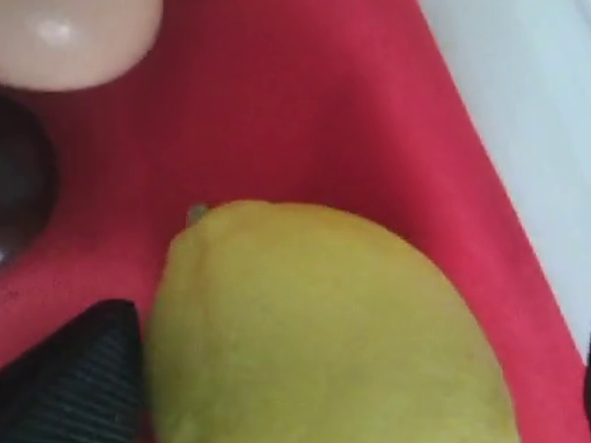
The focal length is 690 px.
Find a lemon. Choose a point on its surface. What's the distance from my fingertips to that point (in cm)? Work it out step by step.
Where the fingertips would meet: at (372, 352), depth ≈ 12.0 cm
Lemon: at (324, 369), depth ≈ 9.9 cm
Forward = object depth - fingertip depth = 9.9 - 12.0 = -2.1 cm
Right of the fingertips ≈ -0.7 cm
Down from the fingertips ≈ -0.4 cm
Distance = √(forward² + right² + down²) = √((-2.1)² + (-0.7)² + (-0.4)²) = 2.2 cm
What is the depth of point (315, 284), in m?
0.10
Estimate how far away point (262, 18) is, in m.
0.14
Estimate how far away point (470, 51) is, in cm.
15.2
